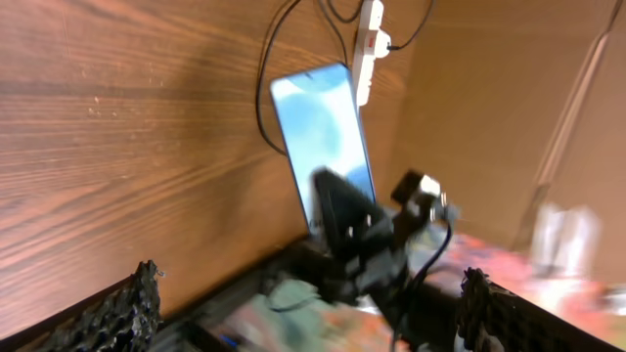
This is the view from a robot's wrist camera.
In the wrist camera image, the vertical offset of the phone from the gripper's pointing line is 0.5 cm up.
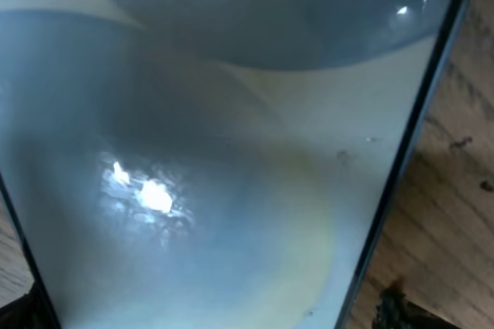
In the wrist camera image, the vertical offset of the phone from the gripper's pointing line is 5.5 cm up.
